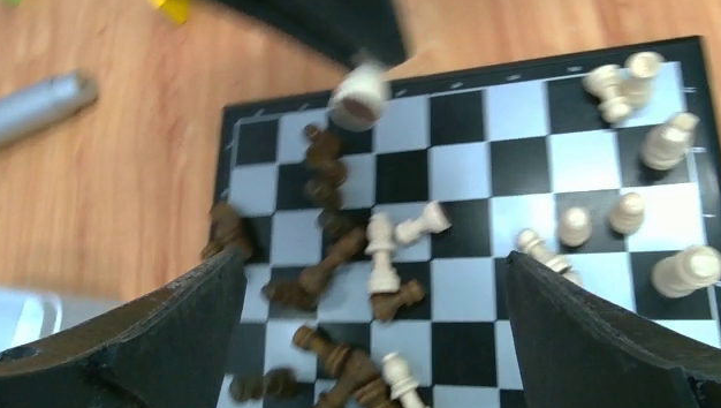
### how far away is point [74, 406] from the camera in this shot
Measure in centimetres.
About 6.5 centimetres

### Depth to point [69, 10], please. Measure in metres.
About 0.448 metres

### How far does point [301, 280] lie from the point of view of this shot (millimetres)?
About 267 millimetres

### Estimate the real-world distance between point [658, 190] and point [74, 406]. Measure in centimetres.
About 24.8 centimetres

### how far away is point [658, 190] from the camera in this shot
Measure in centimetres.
About 23.2 centimetres

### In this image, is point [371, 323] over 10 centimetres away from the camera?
Yes

